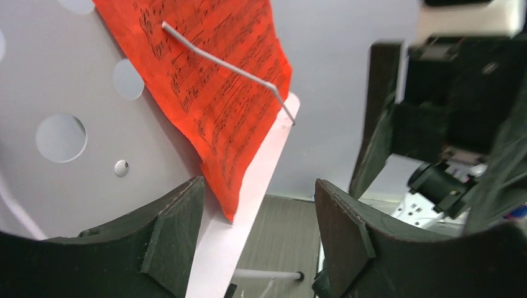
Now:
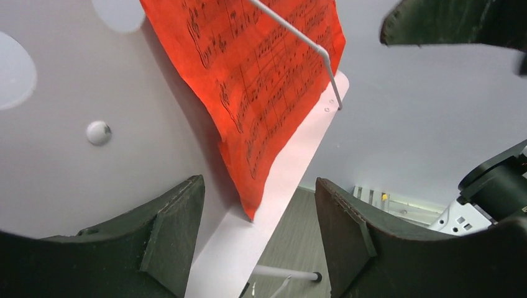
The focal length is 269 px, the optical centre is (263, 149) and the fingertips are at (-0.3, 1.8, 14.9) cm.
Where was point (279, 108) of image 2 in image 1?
[244, 130]
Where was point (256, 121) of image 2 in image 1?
[227, 143]
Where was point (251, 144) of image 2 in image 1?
[224, 162]
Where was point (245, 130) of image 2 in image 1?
[219, 152]
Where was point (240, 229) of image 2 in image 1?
[223, 232]
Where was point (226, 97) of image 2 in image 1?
[202, 130]
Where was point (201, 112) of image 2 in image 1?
[186, 144]
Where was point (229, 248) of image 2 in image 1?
[214, 250]
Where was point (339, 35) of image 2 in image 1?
[285, 64]
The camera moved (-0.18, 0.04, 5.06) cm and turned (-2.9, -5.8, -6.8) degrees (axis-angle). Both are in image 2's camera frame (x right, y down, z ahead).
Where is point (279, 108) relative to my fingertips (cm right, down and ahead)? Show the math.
Same point in image 1: (244, 130)
Lens distortion: small
Without the rotation = (244, 130) rotated by (2.9, 5.8, 6.8) degrees = (274, 116)
Disparity in y = 116 − 108 = 8 px, too small to triangulate
Estimated depth ≈ 20.8 cm
Right of the camera = (x − centre x) × depth ÷ focal length = (279 − 263) × 20.8 ÷ 269 = 1.2 cm
Down from the camera = (y − centre y) × depth ÷ focal length = (108 − 149) × 20.8 ÷ 269 = -3.2 cm
From the fingertips = (right, down, depth) − fingertips = (1.2, -3.2, 20.8) − (-0.3, 1.8, 14.9) = (1.5, -5.0, 5.9) cm
Between the fingers? no
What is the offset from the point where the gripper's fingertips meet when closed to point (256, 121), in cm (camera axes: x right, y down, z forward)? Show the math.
Same point in image 1: (227, 143)
Lens distortion: small
Without the rotation = (227, 143) rotated by (2.9, 5.8, 6.8) degrees = (256, 127)
Disparity in y = 127 − 121 = 6 px, too small to triangulate
Estimated depth ≈ 18.0 cm
Right of the camera = (x − centre x) × depth ÷ focal length = (256 − 263) × 18.0 ÷ 269 = -0.5 cm
Down from the camera = (y − centre y) × depth ÷ focal length = (121 − 149) × 18.0 ÷ 269 = -1.9 cm
From the fingertips = (right, down, depth) − fingertips = (-0.5, -1.9, 18.0) − (-0.3, 1.8, 14.9) = (-0.2, -3.7, 3.1) cm
Between the fingers? no
